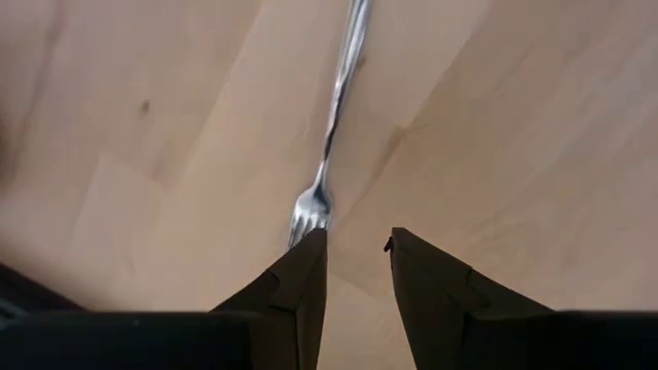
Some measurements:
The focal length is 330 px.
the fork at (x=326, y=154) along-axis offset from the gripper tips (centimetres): 8
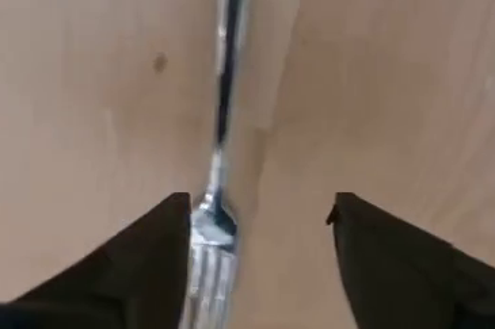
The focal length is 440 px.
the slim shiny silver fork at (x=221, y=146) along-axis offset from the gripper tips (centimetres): 4
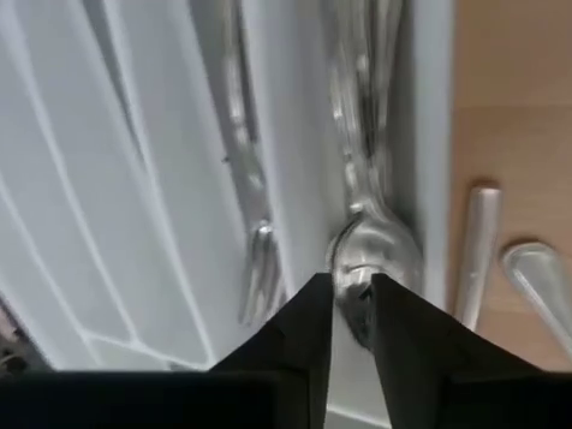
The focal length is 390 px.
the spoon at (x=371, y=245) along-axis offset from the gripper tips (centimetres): 5
